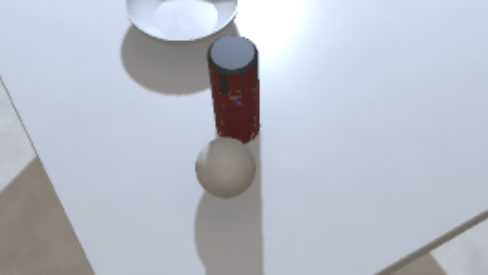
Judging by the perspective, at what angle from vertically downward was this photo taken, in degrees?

35°

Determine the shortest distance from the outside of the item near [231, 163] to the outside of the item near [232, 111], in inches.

0.7 inches

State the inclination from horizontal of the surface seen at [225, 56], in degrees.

1°

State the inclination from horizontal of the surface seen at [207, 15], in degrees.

2°

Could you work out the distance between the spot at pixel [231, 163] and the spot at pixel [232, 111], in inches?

2.5 inches

